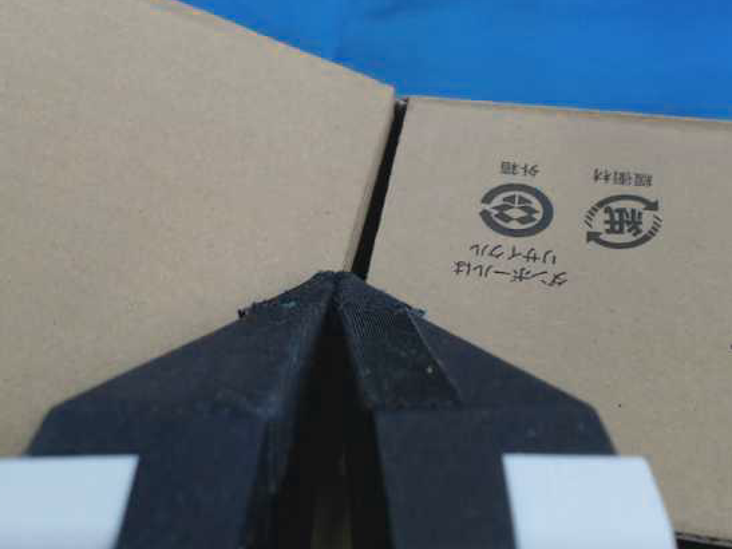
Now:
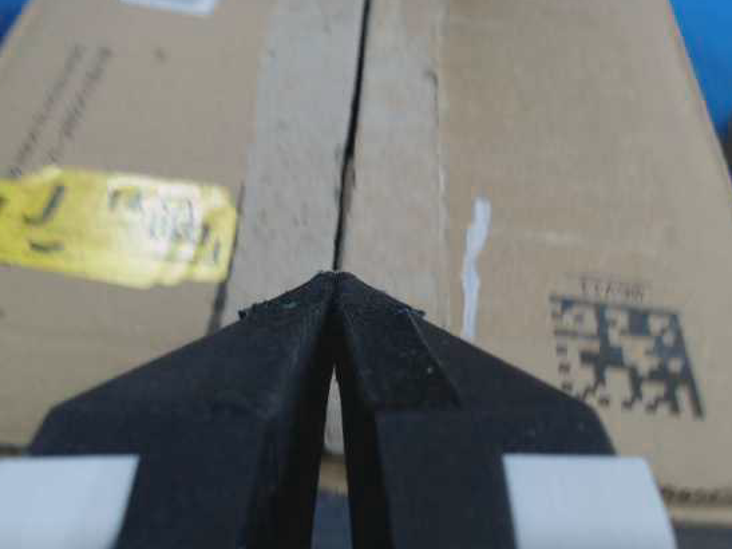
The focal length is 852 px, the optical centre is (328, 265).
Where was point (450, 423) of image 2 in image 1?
on the gripper
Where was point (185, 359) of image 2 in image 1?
on the gripper
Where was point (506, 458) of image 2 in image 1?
on the gripper
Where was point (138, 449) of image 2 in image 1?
on the gripper
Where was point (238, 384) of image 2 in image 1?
on the gripper
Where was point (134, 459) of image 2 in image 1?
on the gripper
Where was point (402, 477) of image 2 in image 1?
on the gripper
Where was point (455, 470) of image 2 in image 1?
on the gripper
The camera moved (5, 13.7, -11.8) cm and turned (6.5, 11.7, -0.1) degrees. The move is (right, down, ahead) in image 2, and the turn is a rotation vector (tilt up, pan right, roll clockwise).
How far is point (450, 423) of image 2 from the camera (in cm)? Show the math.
Same point in image 1: it moves with the camera, so can't triangulate
Depth by eye ≈ 7.6 cm
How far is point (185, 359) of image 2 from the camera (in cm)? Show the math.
Same point in image 1: it moves with the camera, so can't triangulate
Depth by eye ≈ 9.8 cm
